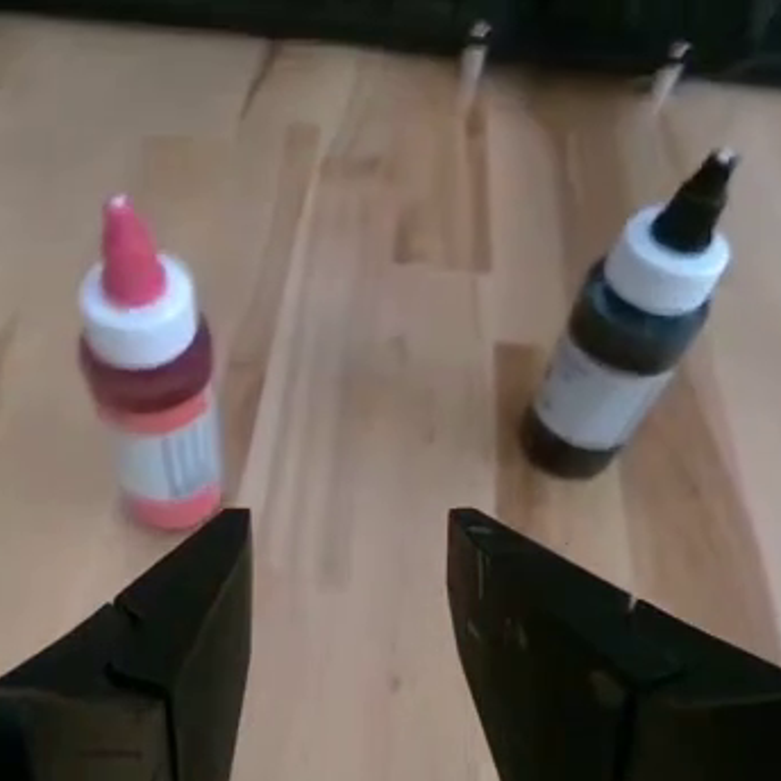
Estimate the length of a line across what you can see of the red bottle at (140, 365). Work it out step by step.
Real size ≈ 3.2 cm
Endpoints: (89, 382), (210, 344)
Size in pixels = √((210 - 89)² + (382 - 344)²) = 127 px
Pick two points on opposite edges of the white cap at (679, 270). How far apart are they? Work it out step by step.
Real size ≈ 2.6 cm
Endpoints: (620, 241), (713, 288)
Size in pixels = √((713 - 620)² + (288 - 241)²) = 104 px
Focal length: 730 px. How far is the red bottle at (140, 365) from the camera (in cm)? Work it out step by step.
Distance from the camera = focal length · real size / size in pixels = 730 · 3.2 / 127 = 18.4 cm
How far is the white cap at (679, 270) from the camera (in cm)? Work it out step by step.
Distance from the camera = focal length · real size / size in pixels = 730 · 2.6 / 104 = 18.2 cm
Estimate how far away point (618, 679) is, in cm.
6.0
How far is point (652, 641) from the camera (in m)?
0.065
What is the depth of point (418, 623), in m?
0.226
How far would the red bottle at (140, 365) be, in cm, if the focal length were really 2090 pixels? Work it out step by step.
Distance from the camera = focal length · real size / size in pixels = 2090 · 3.2 / 127 = 52.7 cm
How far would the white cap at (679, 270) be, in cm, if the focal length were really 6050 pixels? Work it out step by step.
Distance from the camera = focal length · real size / size in pixels = 6050 · 2.6 / 104 = 151.2 cm
